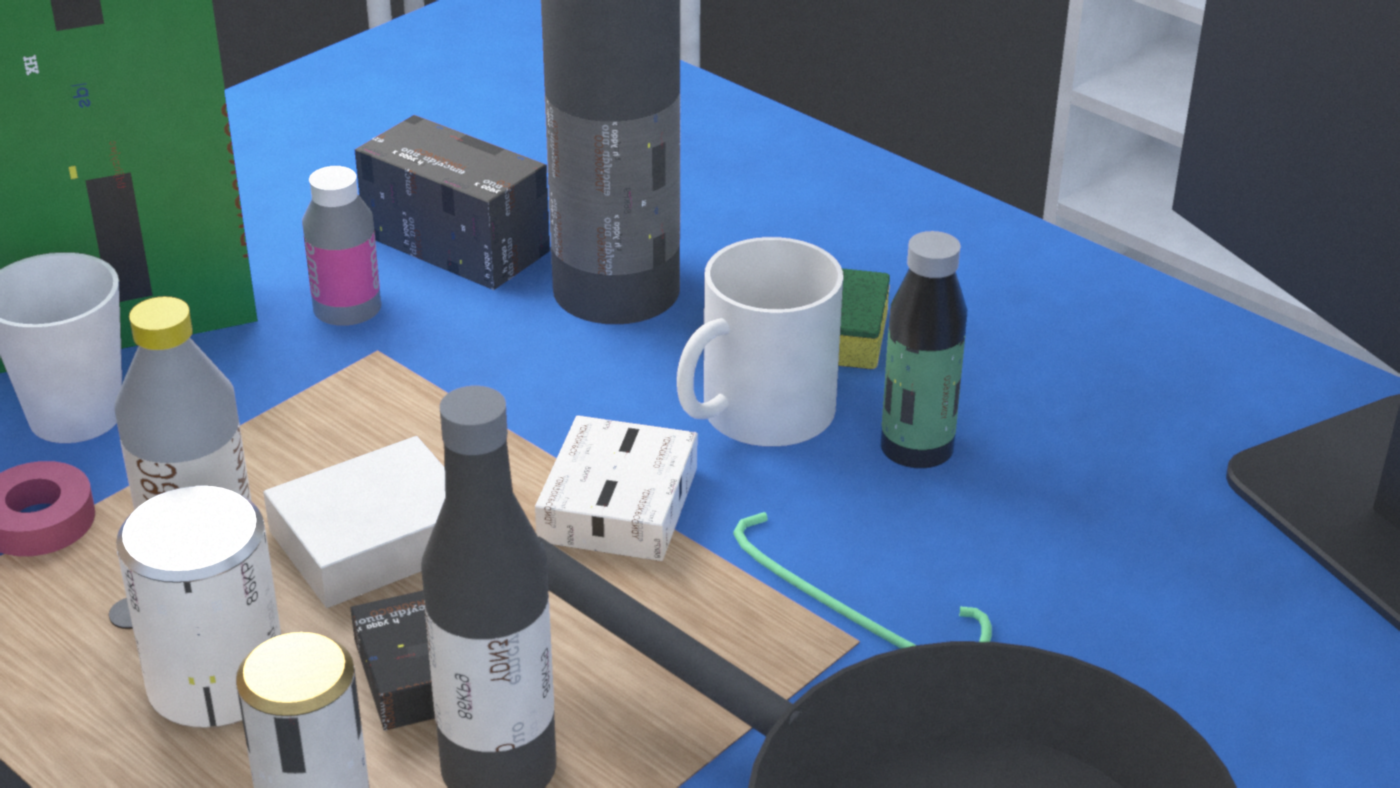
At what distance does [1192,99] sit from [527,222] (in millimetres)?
453

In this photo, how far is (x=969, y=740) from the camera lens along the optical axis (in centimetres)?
108.8

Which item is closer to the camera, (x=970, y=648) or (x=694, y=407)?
(x=970, y=648)

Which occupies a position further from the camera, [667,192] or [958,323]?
[667,192]

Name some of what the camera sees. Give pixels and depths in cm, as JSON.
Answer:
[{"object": "cup", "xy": [65, 354], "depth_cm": 124.6}]

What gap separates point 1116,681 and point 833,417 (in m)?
0.313

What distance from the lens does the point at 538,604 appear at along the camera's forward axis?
0.991 m

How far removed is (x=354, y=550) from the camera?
3.817 feet

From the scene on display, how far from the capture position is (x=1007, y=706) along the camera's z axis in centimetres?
108.9

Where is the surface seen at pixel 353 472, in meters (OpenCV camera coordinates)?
(-0.203, 0.046, 1.220)

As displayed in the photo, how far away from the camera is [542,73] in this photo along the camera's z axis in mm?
1694

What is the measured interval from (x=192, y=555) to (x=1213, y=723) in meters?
0.539

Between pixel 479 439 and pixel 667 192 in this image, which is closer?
pixel 479 439

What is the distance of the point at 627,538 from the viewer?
1200 millimetres

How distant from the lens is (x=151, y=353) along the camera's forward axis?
1.080 metres

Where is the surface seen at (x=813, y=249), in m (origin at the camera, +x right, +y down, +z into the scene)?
(0.071, -0.090, 1.295)

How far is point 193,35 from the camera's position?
1.271 meters

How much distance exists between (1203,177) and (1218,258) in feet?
3.510
